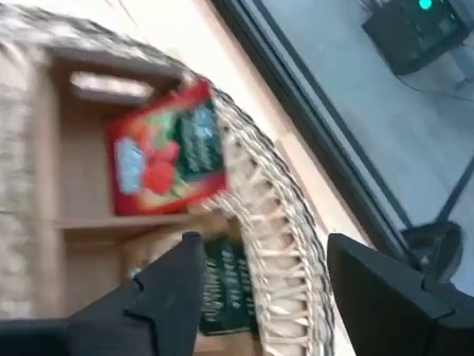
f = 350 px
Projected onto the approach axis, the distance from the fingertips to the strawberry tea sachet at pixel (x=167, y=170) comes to 8.4 cm.
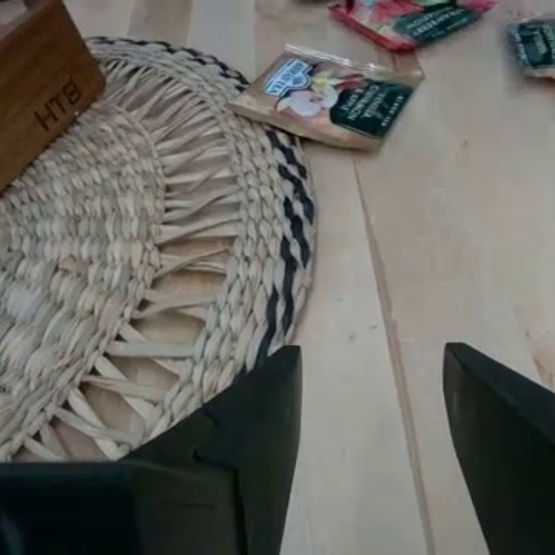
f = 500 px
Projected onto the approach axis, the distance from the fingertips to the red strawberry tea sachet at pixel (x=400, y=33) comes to 20.5 cm.
